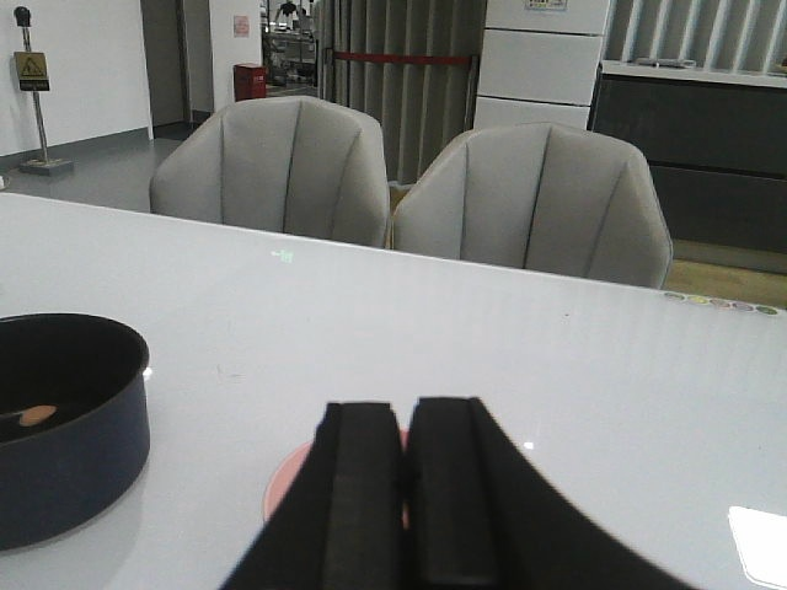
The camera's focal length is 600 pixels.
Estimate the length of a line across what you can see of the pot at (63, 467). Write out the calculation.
Physical size: about 16.5 cm
Edges: (75, 314), (75, 527)
Size in pixels = 527 - 314 = 213 px
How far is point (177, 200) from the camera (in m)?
1.197
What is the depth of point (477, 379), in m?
0.604
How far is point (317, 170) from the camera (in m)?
1.220
